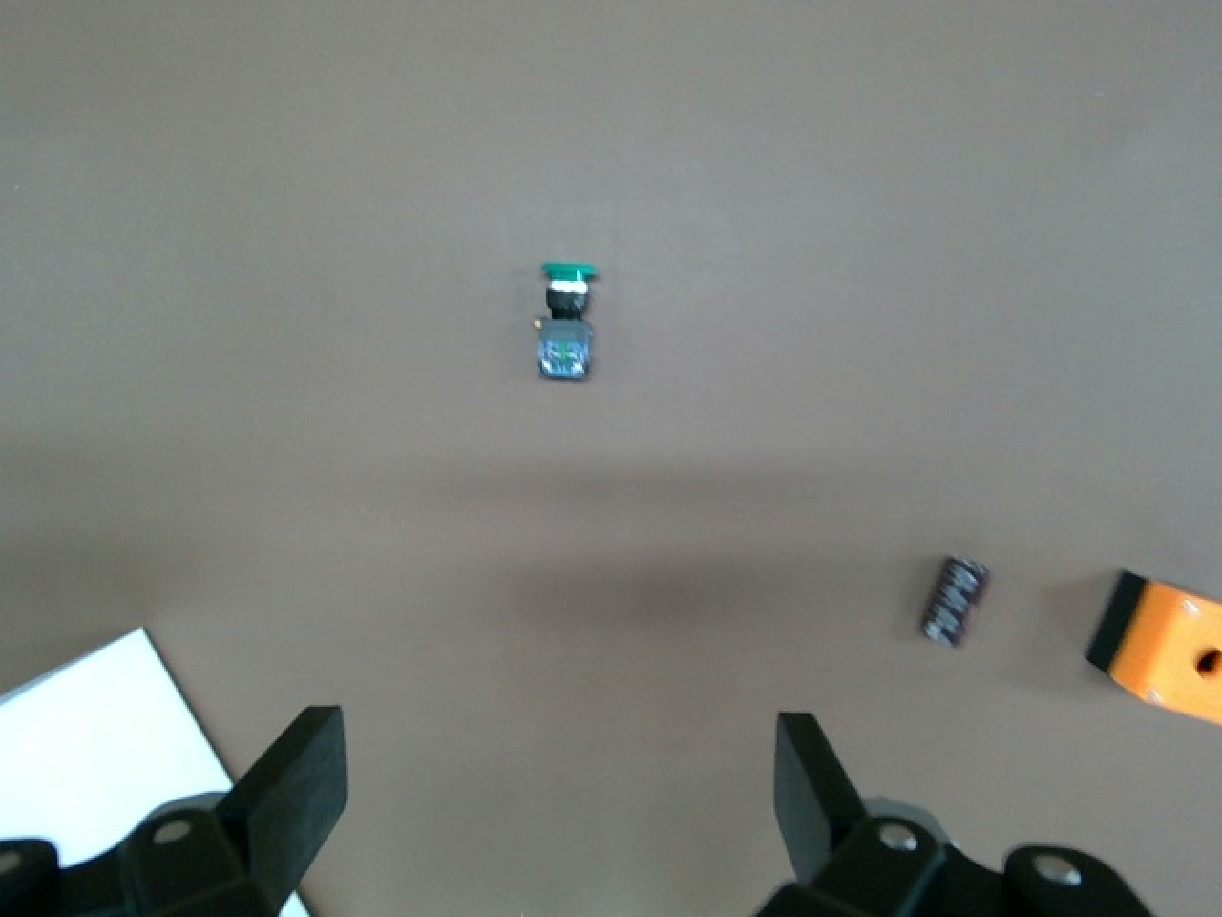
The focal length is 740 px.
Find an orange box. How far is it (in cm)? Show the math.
Location: (1156, 644)
Edges: (1149, 702), (1185, 591)
Size in pixels = √((1185 − 1149)² + (702 − 591)²) = 117 px
Actual size ≈ 8.1 cm
Distance from the camera = focal length × actual size / size in pixels = 740 × 8.1 / 117 = 51.2 cm
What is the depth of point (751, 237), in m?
0.52
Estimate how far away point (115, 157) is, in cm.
52.3
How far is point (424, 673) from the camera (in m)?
0.58
